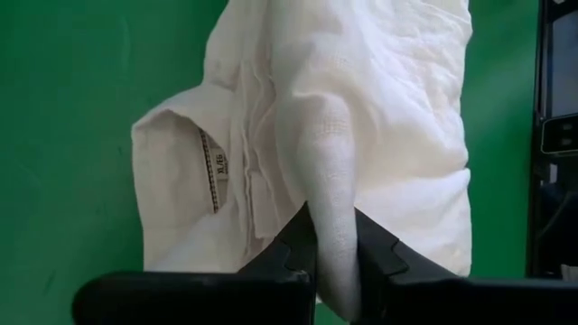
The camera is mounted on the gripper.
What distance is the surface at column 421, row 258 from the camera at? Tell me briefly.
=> Roughly 2.5 inches.
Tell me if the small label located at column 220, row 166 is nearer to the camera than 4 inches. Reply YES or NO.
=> NO
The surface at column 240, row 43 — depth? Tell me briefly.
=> Estimated at 6.8 inches.
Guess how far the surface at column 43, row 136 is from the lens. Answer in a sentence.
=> It's 5.8 inches away.
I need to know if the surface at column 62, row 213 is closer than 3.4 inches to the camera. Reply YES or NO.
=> NO
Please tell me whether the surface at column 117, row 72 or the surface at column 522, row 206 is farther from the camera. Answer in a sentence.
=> The surface at column 522, row 206 is farther.
